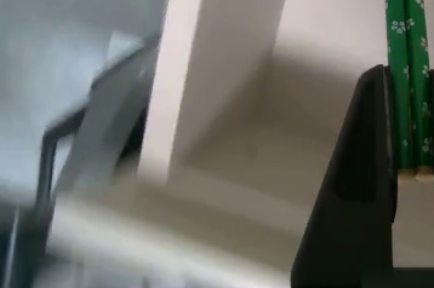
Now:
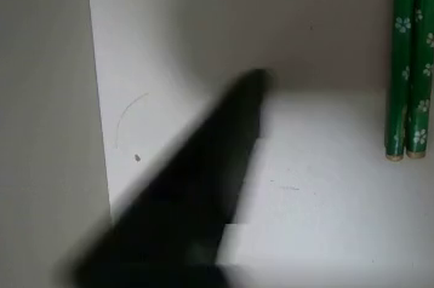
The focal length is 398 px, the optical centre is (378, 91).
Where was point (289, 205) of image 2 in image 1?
[349, 23]
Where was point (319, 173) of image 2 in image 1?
[365, 10]
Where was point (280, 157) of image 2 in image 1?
out of view
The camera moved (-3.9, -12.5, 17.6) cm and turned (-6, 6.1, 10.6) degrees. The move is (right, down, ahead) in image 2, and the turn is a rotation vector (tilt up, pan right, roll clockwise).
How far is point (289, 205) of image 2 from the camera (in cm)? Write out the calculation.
In image 1: (349, 23)
Lens distortion: small
Without the rotation = (349, 23) rotated by (6, -6.1, -10.6) degrees = (288, -11)
Shift in y = -11 − 205 = -216 px
Pixels from centre = -11 − 91 = -102 px
Depth = (focal length × move down − pixels from centre × move ahead) / shift = (398 × (-12.5) − (-102) × 17.6) / (-216) = (-4975 − (-1795.2)) / (-216) = -3179.8 / (-216) = 14.7 cm
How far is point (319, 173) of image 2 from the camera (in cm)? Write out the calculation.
In image 1: (365, 10)
Lens distortion: small
Without the rotation = (365, 10) rotated by (6, -6.1, -10.6) degrees = (302, -28)
Shift in y = -28 − 173 = -201 px
Pixels from centre = -28 − 91 = -119 px
Depth = (focal length × move down − pixels from centre × move ahead) / shift = (398 × (-12.5) − (-119) × 17.6) / (-201) = (-4975 − (-2094.4)) / (-201) = -2880.6 / (-201) = 14.3 cm
